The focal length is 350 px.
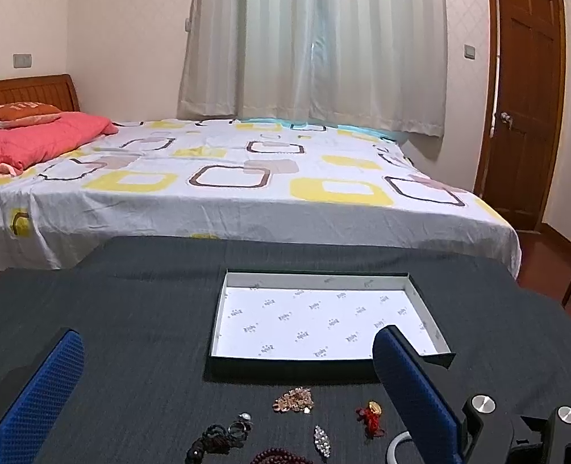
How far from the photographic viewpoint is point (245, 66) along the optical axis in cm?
185.9

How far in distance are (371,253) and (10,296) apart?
730 mm

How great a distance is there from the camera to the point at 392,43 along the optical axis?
1791 mm

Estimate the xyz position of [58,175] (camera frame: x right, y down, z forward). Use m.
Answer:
(-0.696, -0.181, 0.915)

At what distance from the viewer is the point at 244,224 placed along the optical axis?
790 mm

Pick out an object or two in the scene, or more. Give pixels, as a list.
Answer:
- black cord necklace [221, 440]

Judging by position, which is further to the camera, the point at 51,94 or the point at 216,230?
the point at 51,94

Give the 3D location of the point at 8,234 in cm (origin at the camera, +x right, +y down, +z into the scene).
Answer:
(-78.8, 0.6, 77.7)

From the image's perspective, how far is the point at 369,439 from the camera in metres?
0.329

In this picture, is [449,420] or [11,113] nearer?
[449,420]

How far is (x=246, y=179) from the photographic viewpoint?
948 mm

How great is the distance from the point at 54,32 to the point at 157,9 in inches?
27.95

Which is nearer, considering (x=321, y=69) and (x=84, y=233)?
(x=84, y=233)

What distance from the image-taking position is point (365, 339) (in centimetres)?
48.2

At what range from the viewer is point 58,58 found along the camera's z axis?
1.749 metres

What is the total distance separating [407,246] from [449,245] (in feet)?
0.389

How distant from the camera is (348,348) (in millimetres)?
463

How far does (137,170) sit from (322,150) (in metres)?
0.728
